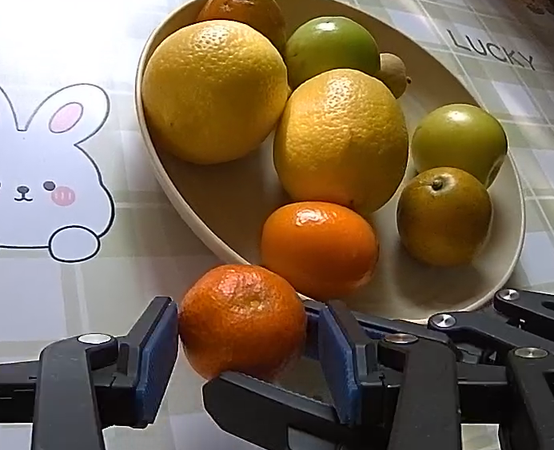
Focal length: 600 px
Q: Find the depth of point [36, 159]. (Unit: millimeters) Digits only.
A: 220
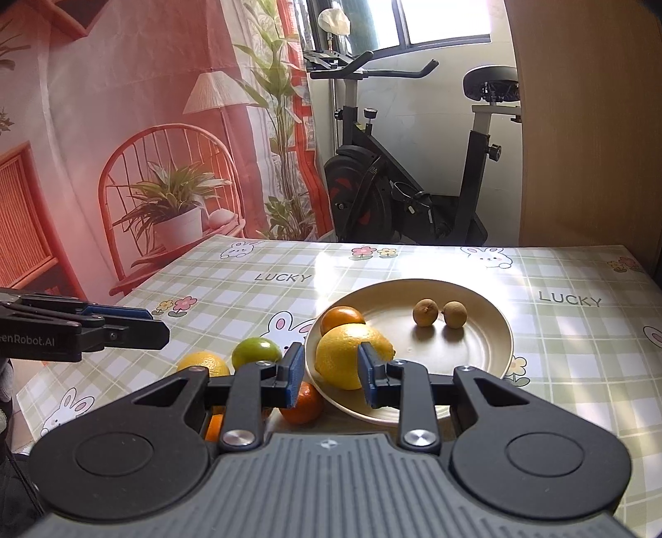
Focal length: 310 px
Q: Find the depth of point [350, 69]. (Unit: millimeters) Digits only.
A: 804
